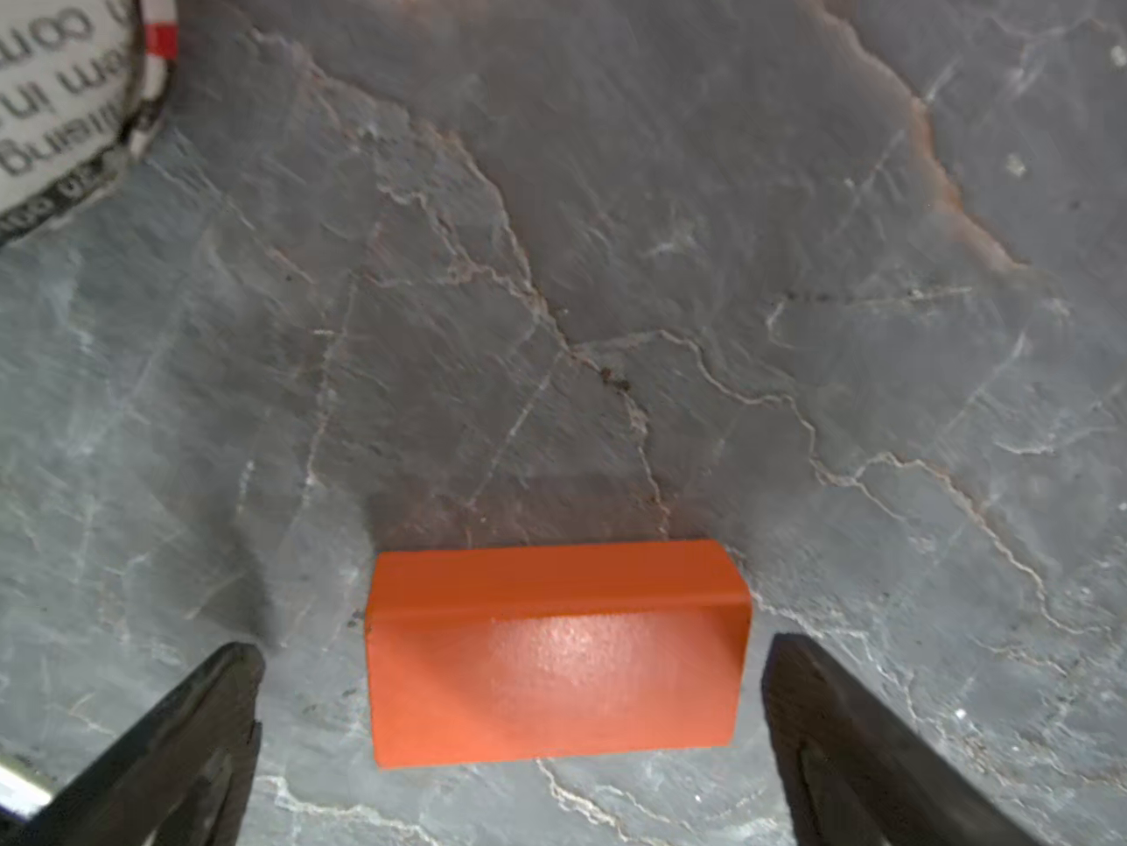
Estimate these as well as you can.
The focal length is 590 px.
From one end to the other, the orange block is roughly 5.9 cm.
